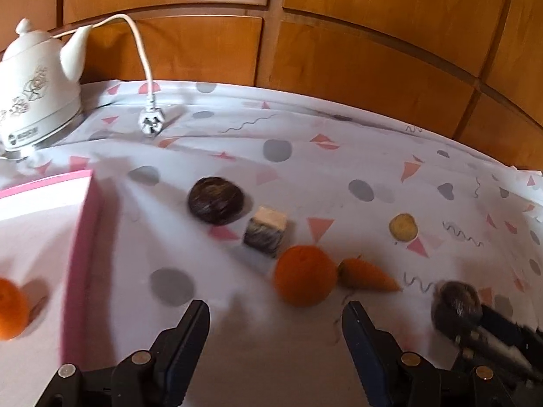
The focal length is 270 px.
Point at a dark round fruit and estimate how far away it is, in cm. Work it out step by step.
Location: (215, 200)
Edges: (191, 188), (239, 212)
Apparent size = sqrt((239 - 191)^2 + (212 - 188)^2) = 54 px
Real size ≈ 4.2 cm
Distance = focal length * real size / apparent size = 270 * 4.2 / 54 = 21.0 cm
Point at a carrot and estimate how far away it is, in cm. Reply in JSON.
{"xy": [356, 273], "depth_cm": 18.1}
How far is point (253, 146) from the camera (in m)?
0.276
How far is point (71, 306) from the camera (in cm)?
11.3
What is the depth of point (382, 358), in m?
0.075
